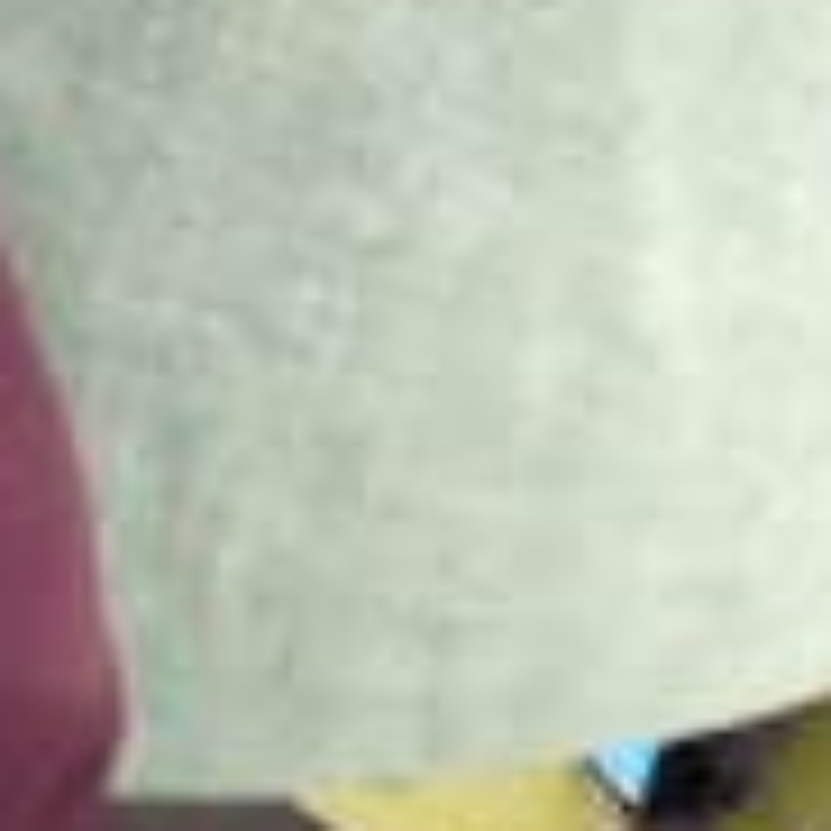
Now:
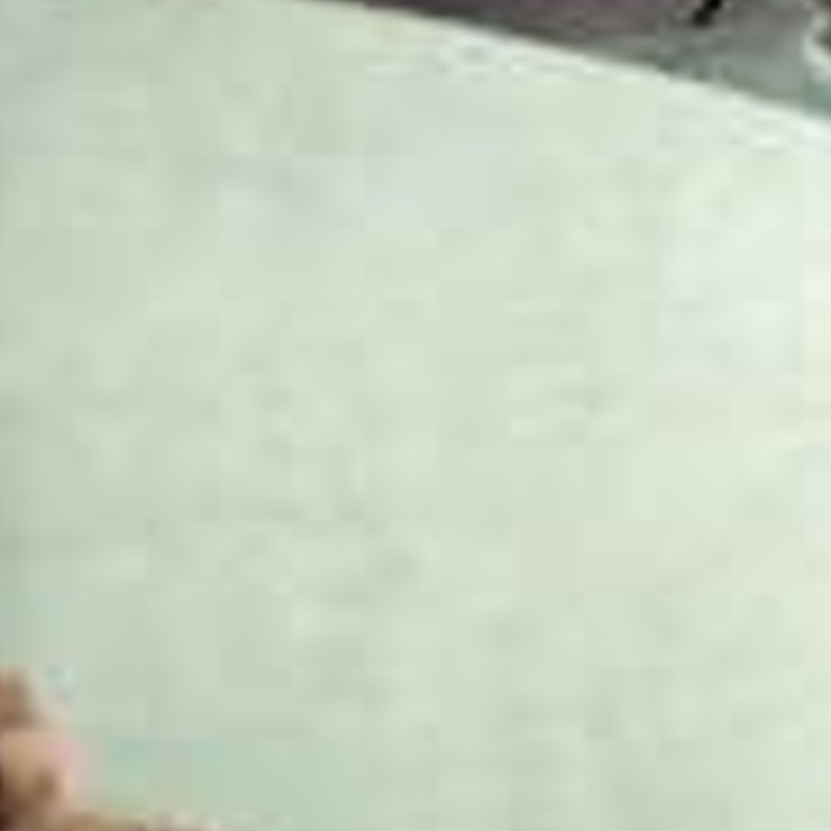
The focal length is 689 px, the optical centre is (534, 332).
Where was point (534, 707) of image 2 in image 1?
out of view
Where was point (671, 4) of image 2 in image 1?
out of view
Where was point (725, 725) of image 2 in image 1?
out of view
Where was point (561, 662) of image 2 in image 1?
out of view
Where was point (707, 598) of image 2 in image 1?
out of view
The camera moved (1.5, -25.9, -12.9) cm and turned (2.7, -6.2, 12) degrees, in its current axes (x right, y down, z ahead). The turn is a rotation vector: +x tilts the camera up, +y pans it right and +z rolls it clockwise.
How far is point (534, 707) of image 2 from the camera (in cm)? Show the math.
In image 1: out of view, so can't triangulate
Depth ≈ 25.2 cm
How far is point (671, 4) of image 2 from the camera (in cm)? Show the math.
In image 1: out of view, so can't triangulate
Depth ≈ 113.7 cm
